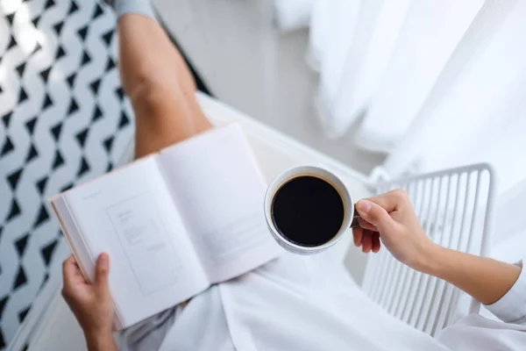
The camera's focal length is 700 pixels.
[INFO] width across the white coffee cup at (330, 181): 9 cm
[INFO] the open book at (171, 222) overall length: 27 cm
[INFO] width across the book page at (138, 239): 14 cm
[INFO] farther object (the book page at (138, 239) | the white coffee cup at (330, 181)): the book page
